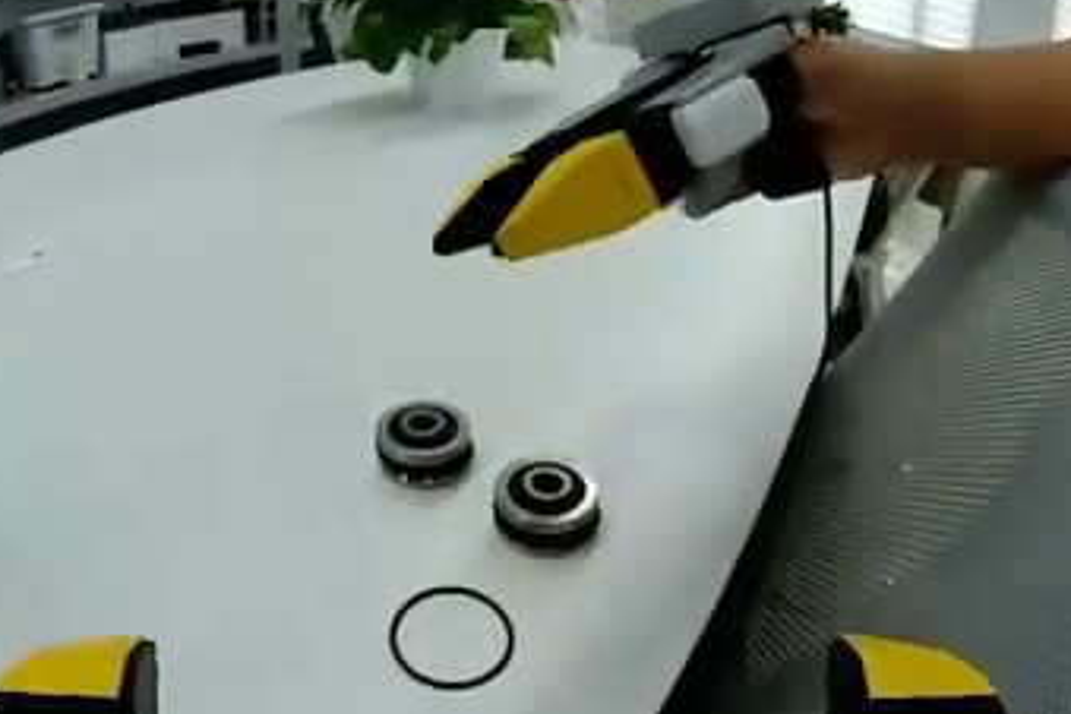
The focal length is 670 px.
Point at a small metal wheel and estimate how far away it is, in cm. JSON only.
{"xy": [544, 503], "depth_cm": 25.4}
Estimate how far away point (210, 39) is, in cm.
230.3
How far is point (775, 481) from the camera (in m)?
0.313
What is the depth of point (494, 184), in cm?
23.5
